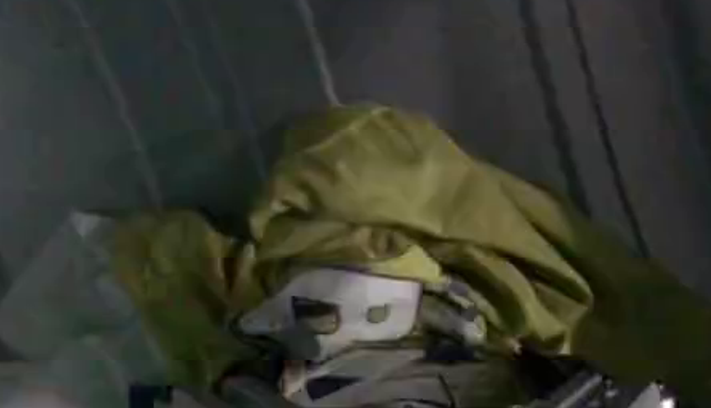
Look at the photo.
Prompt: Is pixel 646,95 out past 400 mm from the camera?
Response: Nope.

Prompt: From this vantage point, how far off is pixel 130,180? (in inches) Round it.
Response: 9 in.

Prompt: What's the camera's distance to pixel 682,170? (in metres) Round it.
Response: 0.20 m.

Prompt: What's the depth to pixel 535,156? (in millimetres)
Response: 208 mm.

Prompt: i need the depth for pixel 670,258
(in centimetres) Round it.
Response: 20 cm.

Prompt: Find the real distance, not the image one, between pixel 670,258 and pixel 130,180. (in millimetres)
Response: 226 mm.

